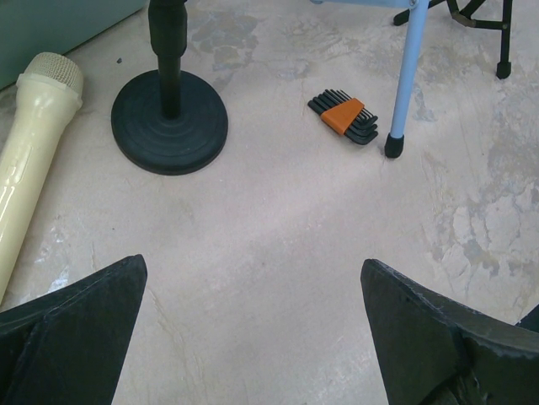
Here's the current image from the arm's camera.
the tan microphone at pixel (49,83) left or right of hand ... left
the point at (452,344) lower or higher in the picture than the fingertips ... lower
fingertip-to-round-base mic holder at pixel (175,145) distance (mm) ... 217
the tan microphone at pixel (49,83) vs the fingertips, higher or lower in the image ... higher
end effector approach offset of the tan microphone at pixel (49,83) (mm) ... 189
